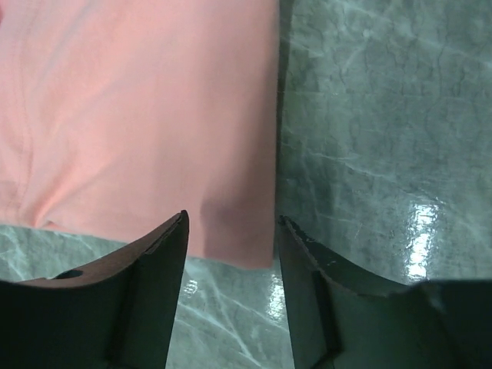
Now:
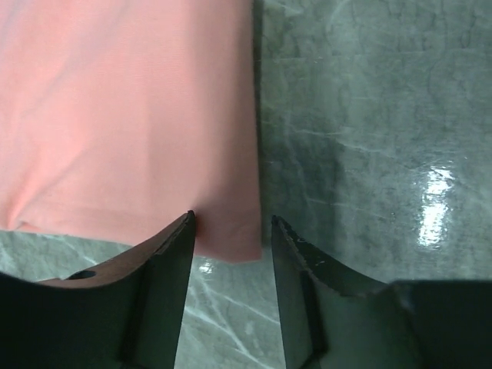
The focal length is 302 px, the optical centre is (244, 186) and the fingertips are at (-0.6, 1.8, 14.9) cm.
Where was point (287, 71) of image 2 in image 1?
[307, 102]
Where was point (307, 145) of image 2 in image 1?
[320, 167]
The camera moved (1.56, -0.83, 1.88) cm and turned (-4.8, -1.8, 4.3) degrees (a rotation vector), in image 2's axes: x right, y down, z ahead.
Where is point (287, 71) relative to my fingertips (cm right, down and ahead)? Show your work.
In image 1: (307, 102)
Lens distortion: small
Without the rotation = (307, 102) rotated by (4.8, 1.8, -4.3) degrees = (311, 68)
Shift in x = 311 − 287 = 24 px
Pixels from centre = 311 − 244 = 67 px
Depth = (focal length × move right − pixels from centre × move ahead) / shift = (302 × 1.56 − 67 × 1.88) / 24 = (471.12 − 125.96) / 24 = 345.16 / 24 = 14.4 cm
Right of the camera = (x − centre x) × depth / focal length = (287 − 244) × 14.4 / 302 = 2.1 cm
Down from the camera = (y − centre y) × depth / focal length = (71 − 186) × 14.4 / 302 = -5.5 cm
Offset = (right, down, depth) − fingertips = (2.1, -5.5, 14.4) − (-0.6, 1.8, 14.9) = (2.7, -7.3, -0.5) cm
Would closing now pinch that exact spot? no
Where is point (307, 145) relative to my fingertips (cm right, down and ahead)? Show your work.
In image 1: (320, 167)
Lens distortion: small
Without the rotation = (320, 167) rotated by (4.8, 1.8, -4.3) degrees = (328, 135)
Shift in x = 328 − 307 = 21 px
Pixels from centre = 328 − 244 = 84 px
Depth = (focal length × move right − pixels from centre × move ahead) / shift = (302 × 1.56 − 84 × 1.88) / 21 = (471.12 − 157.92) / 21 = 313.2 / 21 = 14.9 cm
Right of the camera = (x − centre x) × depth / focal length = (307 − 244) × 14.9 / 302 = 3.1 cm
Down from the camera = (y − centre y) × depth / focal length = (145 − 186) × 14.9 / 302 = -2.0 cm
Offset = (right, down, depth) − fingertips = (3.1, -2.0, 14.9) − (-0.6, 1.8, 14.9) = (3.7, -3.8, 0.0) cm
Would closing now pinch that exact spot? no
